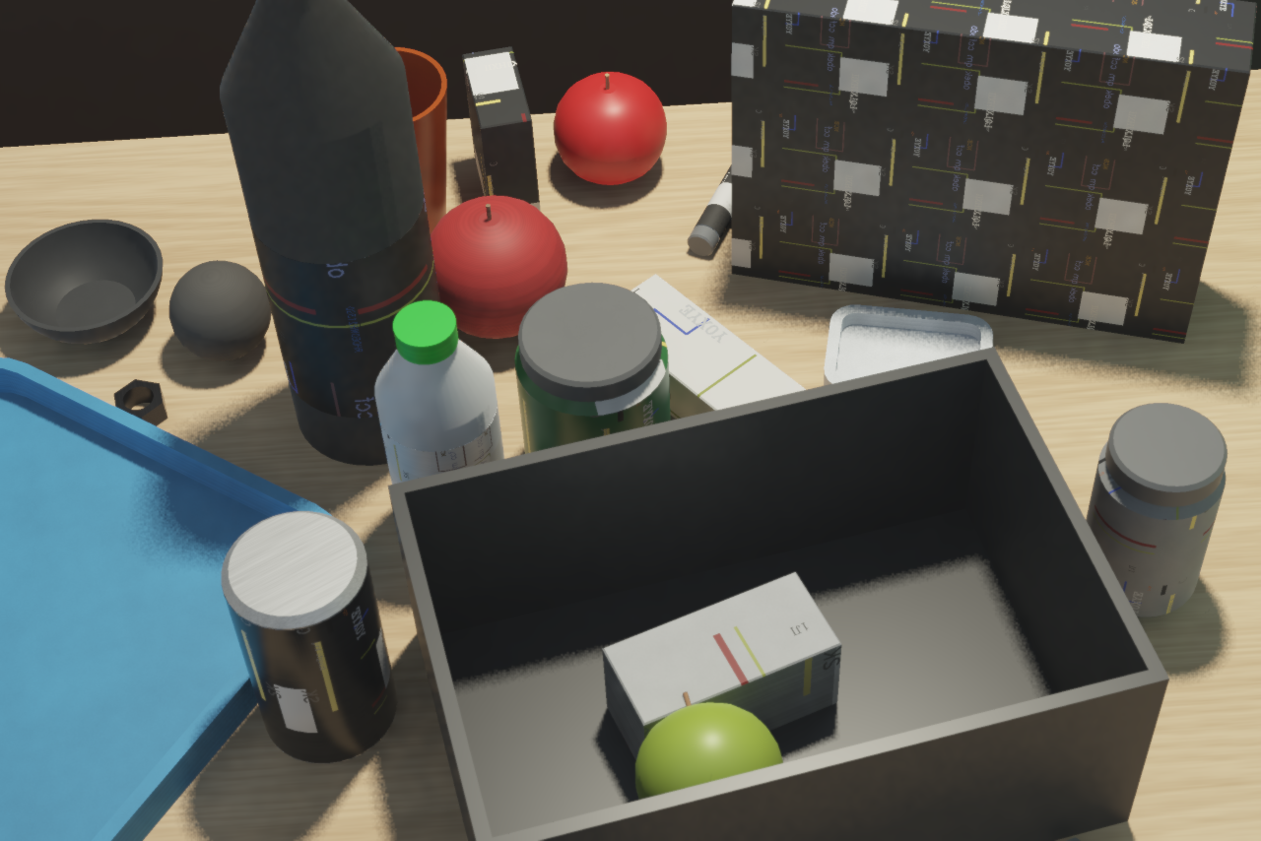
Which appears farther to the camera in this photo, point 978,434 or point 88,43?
point 88,43

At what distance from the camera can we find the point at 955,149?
110.1cm

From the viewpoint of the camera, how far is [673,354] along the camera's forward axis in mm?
1127

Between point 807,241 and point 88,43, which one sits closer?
point 807,241

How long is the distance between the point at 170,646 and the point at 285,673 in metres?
0.13

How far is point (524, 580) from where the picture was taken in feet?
3.40

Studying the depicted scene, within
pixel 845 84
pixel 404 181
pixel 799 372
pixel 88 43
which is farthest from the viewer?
pixel 88 43

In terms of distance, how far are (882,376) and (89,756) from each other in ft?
1.40

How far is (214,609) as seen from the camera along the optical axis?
3.503 feet

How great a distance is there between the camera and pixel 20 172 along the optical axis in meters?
1.29

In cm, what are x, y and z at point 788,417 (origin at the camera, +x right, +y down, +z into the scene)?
(7.6, -0.2, 99.7)

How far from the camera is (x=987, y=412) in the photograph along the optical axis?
1.02m

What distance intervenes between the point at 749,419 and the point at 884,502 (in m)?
0.12

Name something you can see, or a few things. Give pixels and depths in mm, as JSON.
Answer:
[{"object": "box", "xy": [728, 662], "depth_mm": 974}, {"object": "bowl", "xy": [85, 281], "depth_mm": 1223}]

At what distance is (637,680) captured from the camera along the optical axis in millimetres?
969

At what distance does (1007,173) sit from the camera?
1.10 meters

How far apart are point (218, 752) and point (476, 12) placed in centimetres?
63.5

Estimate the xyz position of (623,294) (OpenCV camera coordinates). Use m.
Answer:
(-0.004, -0.064, 1.065)
